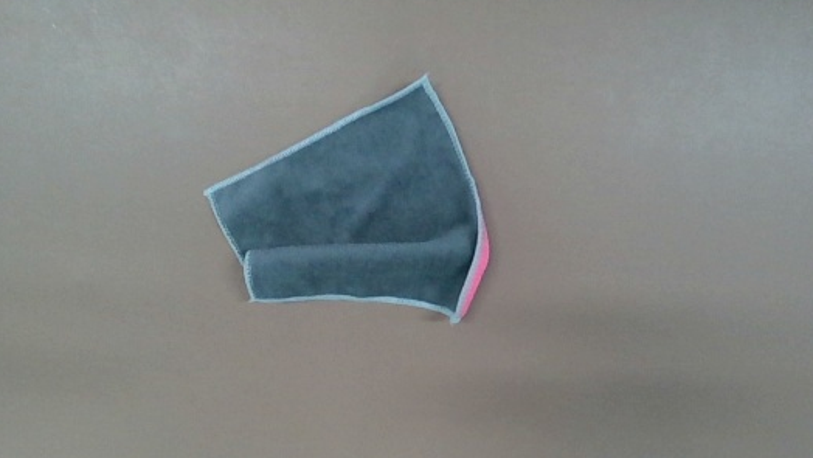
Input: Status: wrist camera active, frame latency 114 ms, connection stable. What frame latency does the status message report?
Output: 114 ms
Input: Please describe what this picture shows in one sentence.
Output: A dark grey cloth with light-coloured edging lies partly folded on a plain brownish surface, with a small area of pink visible along its right side.
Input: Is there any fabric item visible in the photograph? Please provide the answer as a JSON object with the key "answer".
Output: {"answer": "yes"}
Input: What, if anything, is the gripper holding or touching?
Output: Nothing; no gripper is visible.
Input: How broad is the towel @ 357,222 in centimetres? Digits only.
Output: 24.2
